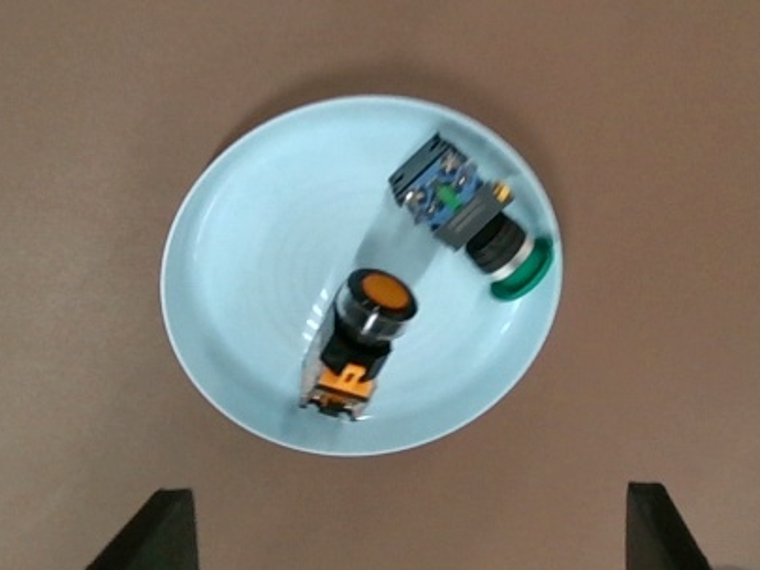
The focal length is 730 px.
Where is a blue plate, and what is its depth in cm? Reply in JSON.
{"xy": [290, 211], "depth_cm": 33.6}
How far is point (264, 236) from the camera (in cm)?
33.8
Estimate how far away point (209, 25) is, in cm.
30.2
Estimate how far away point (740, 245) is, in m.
0.396
